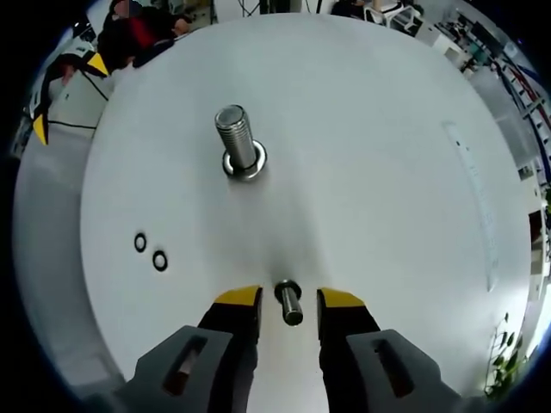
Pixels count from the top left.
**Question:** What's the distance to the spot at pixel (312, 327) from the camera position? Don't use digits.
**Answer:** One hundred twenty-six millimetres

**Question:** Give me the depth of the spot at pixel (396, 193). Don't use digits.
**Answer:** One hundred fifty-three millimetres

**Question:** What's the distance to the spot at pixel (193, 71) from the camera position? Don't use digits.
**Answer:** One hundred ninety-one millimetres

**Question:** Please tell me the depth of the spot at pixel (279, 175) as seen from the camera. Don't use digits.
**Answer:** One hundred fifty-three millimetres

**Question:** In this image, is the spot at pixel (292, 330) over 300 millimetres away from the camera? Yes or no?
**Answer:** No

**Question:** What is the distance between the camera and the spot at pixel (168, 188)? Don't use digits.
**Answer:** One hundred forty-nine millimetres

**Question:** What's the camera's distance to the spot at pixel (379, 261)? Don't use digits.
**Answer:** One hundred thirty-nine millimetres

